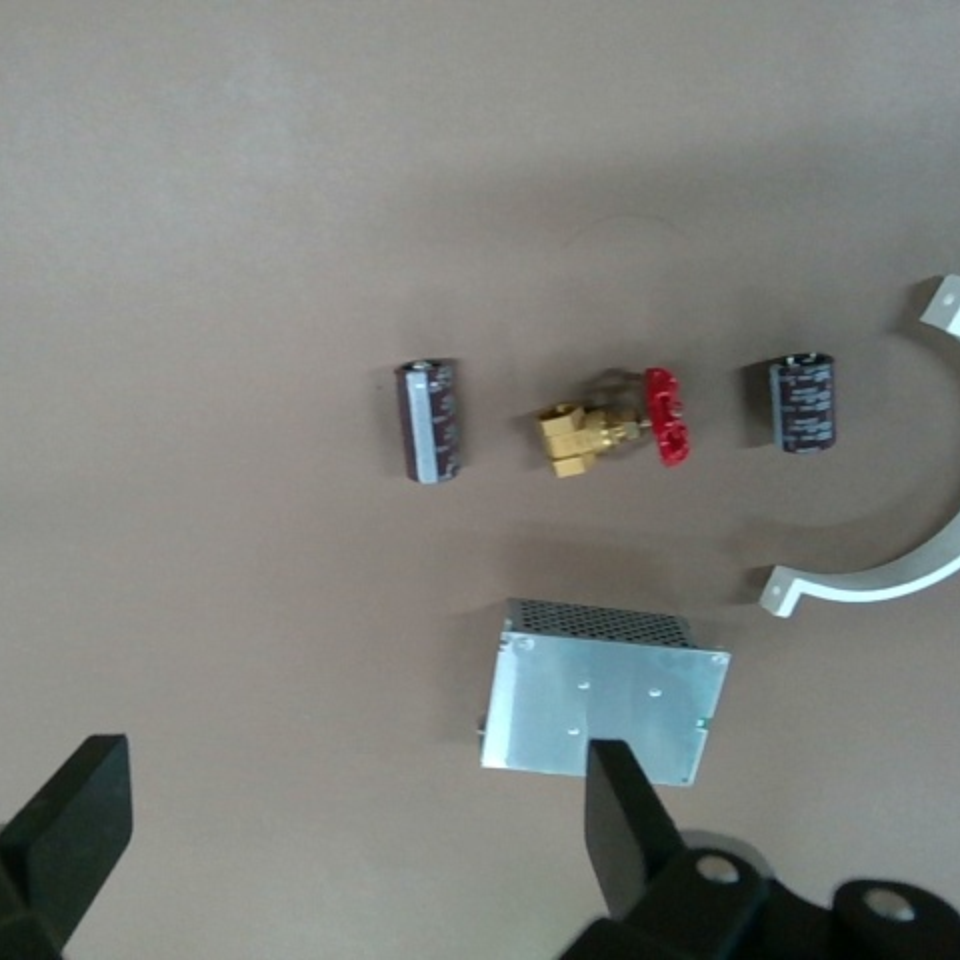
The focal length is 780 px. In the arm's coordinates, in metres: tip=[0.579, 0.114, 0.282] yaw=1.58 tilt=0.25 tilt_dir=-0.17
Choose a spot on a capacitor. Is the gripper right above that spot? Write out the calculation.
Capacitor: pixel (429, 401)
Where the gripper would land: (408, 443)
Error right in the picture: about 0.011 m
Error up in the picture: about 0.024 m
Picture right, in the arm's axes = (cos(yaw), sin(yaw)) = (cos(1.58), sin(1.58)) = (-0.009, 1.000)
Picture up, in the arm's axes = (-sin(yaw), cos(yaw)) = (-1.000, -0.009)
Move = error right * picture right + error up * picture up = 0.011 * (-0.009, 1.000) + 0.024 * (-1.000, -0.009) = (-0.024, 0.011) m
Goal = tip + move = (0.579, 0.114) + (-0.024, 0.011) = (0.555, 0.125) m
Distance to move = sqrt((-0.024)^2 + 0.011^2) = 0.026 m
Lined up (within 0.02 m)? 0.026 >= 0.02, so no
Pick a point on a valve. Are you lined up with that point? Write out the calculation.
Valve: pixel (581, 431)
Where the gripper would land: (408, 443)
Error right in the picture: about 0.091 m
Error up in the picture: about 0.006 m
Picture right, in the arm's axes = (cos(yaw), sin(yaw)) = (cos(1.58), sin(1.58)) = (-0.009, 1.000)
Picture up, in the arm's axes = (-sin(yaw), cos(yaw)) = (-1.000, -0.009)
Move = error right * picture right + error up * picture up = 0.091 * (-0.009, 1.000) + 0.006 * (-1.000, -0.009) = (-0.007, 0.091) m
Goal = tip + move = (0.579, 0.114) + (-0.007, 0.091) = (0.572, 0.205) m
Distance to move = sqrt((-0.007)^2 + 0.091^2) = 0.091 m
Lined up (within 0.02 m)? 0.091 >= 0.02, so no
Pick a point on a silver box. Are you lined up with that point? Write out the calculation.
Silver box: pixel (585, 675)
Where the gripper would land: (408, 443)
Error right in the picture: about 0.100 m
Error up in the picture: about -0.136 m
Picture right, in the arm's axes = (cos(yaw), sin(yaw)) = (cos(1.58), sin(1.58)) = (-0.009, 1.000)
Picture up, in the arm's axes = (-sin(yaw), cos(yaw)) = (-1.000, -0.009)
Move = error right * picture right + error up * picture up = 0.100 * (-0.009, 1.000) + (-0.136) * (-1.000, -0.009) = (0.135, 0.101) m
Goal = tip + move = (0.579, 0.114) + (0.135, 0.101) = (0.714, 0.215) m
Distance to move = sqrt(0.135^2 + 0.101^2) = 0.169 m
Lined up (within 0.02 m)? 0.169 >= 0.02, so no
